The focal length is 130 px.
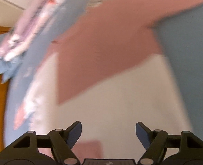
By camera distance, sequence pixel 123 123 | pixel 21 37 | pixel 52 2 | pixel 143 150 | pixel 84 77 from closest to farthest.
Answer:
pixel 143 150 < pixel 123 123 < pixel 84 77 < pixel 52 2 < pixel 21 37

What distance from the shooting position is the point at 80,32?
14.33 inches

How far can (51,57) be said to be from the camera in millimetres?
437

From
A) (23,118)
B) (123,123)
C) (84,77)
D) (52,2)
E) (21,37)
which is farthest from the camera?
(21,37)

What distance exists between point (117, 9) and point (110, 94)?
0.21 m

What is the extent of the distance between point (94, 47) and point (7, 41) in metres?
1.02

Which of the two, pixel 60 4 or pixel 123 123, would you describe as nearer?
pixel 123 123

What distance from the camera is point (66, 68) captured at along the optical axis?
0.35 metres

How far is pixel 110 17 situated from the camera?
0.944 feet

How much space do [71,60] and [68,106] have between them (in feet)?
0.41

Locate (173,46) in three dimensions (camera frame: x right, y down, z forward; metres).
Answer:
(0.110, -0.058, 0.172)

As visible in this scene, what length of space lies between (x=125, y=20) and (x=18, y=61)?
1088 mm

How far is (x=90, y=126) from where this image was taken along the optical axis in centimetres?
23.4

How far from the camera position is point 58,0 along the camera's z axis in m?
0.66

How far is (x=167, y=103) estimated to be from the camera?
0.16 m

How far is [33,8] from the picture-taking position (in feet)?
2.24

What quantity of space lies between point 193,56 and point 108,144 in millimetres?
194

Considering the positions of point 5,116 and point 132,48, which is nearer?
point 132,48

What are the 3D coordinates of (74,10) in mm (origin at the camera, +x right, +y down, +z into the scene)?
(-121, -319, 497)

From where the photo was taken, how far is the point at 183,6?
16.9 centimetres

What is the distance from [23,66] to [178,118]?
99.6 centimetres

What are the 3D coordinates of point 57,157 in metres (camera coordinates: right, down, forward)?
(-0.025, 0.040, 0.059)

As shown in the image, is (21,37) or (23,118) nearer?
(23,118)
